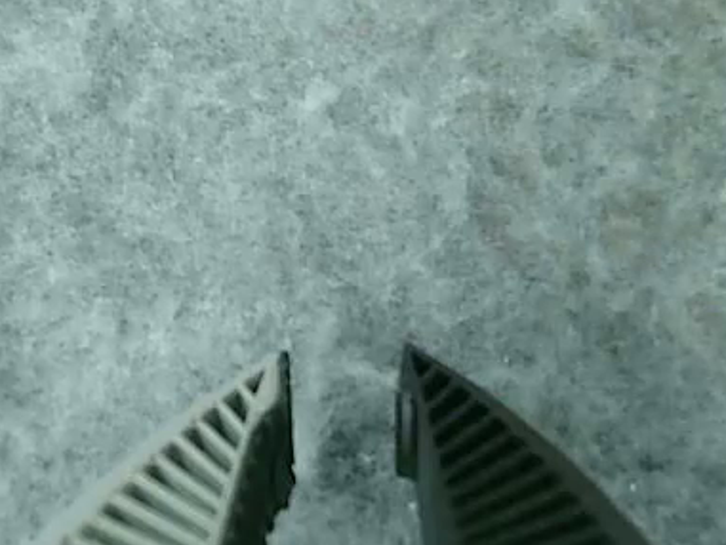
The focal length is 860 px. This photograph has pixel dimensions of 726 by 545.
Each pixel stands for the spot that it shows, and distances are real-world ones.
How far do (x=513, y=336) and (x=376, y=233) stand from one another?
0.028 m

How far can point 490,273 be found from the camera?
141 mm

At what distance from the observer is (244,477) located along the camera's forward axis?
10.1cm

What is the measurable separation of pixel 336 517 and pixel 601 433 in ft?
0.145

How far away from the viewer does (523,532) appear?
92 millimetres

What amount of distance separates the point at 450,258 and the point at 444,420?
3.6cm

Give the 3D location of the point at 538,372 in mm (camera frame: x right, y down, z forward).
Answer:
(28, 16, 138)

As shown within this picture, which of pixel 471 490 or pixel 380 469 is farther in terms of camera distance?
pixel 380 469

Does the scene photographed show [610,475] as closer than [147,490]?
No

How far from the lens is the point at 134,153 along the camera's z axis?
15.2 cm

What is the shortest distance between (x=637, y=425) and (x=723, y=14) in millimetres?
73

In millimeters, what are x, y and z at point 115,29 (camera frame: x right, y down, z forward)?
(-45, -44, 158)

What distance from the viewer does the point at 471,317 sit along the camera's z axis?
14.0cm

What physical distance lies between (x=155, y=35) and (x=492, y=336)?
81 mm

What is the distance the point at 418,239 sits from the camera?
0.470ft

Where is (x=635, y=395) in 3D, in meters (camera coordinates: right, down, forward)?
(0.044, 0.020, 0.137)

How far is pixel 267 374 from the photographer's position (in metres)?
0.119

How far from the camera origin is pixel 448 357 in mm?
139

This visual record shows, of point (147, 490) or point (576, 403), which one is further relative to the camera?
point (576, 403)

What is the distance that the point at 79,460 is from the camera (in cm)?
13.8

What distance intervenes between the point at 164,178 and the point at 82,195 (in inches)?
0.60
